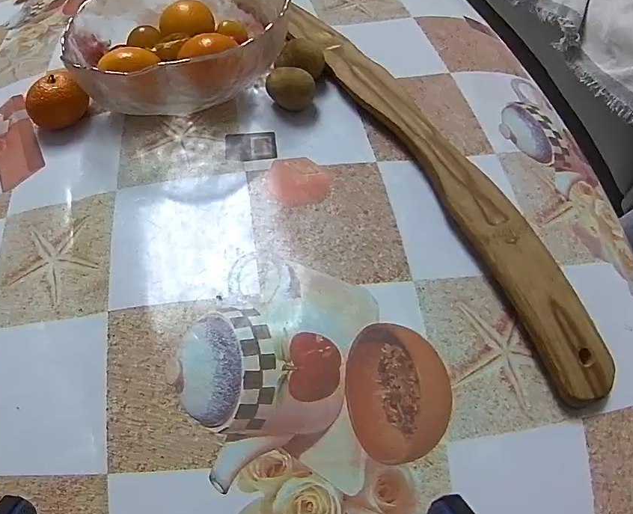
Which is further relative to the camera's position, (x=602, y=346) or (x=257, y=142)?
(x=257, y=142)

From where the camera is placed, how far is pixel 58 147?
22.5 cm

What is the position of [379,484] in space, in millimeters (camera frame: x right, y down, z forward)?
(24, 77, 145)

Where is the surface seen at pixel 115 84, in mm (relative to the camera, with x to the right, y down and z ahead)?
(-87, -85, 190)

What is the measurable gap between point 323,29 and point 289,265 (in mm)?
171

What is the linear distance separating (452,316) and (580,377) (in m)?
0.060

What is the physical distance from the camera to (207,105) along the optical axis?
0.223m

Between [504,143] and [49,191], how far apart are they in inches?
9.29

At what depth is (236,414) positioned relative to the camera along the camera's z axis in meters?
0.155

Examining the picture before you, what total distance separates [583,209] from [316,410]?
16.8cm

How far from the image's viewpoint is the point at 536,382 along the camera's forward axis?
16.7 cm

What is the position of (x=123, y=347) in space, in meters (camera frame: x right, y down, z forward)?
(-0.075, 0.034, 0.166)

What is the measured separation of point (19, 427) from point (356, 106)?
8.91 inches

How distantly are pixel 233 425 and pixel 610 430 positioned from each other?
0.512 ft

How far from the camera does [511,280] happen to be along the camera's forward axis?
179mm

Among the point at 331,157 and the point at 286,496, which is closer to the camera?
the point at 286,496

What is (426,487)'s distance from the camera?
14.6cm

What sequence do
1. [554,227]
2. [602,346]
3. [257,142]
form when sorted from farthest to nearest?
[257,142] > [554,227] > [602,346]

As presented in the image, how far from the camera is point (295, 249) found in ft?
0.633

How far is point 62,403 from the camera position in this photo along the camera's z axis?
152mm

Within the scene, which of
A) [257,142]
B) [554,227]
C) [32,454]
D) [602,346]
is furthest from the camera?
[257,142]

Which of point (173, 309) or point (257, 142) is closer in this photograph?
point (173, 309)

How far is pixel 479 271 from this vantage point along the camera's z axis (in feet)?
0.631
